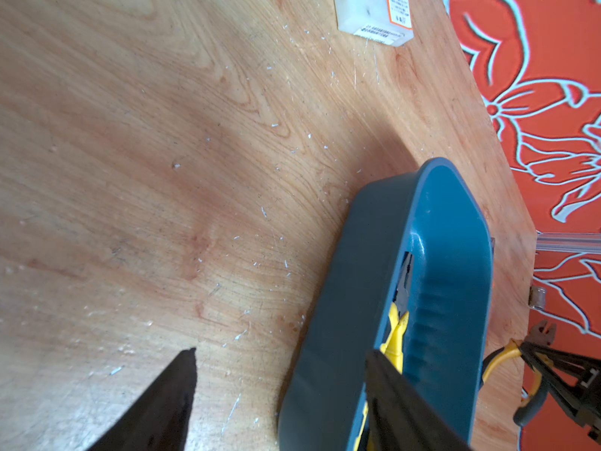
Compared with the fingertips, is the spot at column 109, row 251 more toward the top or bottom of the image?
top
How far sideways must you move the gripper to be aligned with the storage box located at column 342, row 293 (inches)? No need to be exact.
right: 2 inches
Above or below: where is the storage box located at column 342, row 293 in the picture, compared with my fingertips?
above
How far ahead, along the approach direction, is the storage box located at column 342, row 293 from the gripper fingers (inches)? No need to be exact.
around 3 inches
